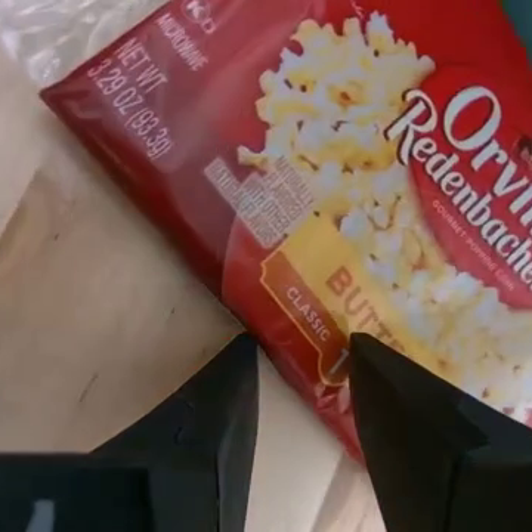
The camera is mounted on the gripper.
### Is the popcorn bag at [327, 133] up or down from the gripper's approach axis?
Move the gripper up.

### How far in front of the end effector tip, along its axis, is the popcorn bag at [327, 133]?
It's 0.2 inches.

